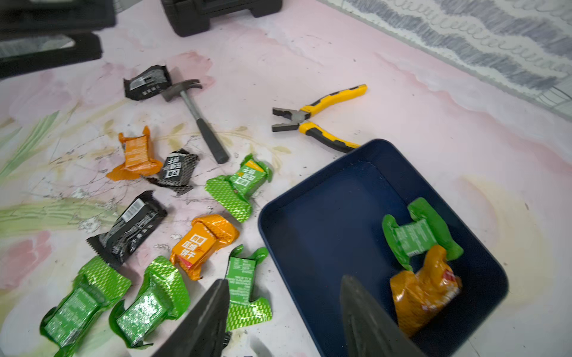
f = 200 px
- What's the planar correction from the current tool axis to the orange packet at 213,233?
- Left 3.4 inches, then down 3.2 inches
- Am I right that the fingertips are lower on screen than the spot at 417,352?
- No
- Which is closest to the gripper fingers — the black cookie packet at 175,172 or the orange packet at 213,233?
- The orange packet
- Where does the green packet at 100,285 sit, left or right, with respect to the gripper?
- Left
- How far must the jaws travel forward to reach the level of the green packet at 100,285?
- 3.5 inches
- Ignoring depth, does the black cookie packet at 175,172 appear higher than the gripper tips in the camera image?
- Yes
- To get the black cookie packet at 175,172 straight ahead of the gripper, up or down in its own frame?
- Down
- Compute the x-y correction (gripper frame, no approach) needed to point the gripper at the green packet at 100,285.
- Left 8.3 inches, then down 4.7 inches
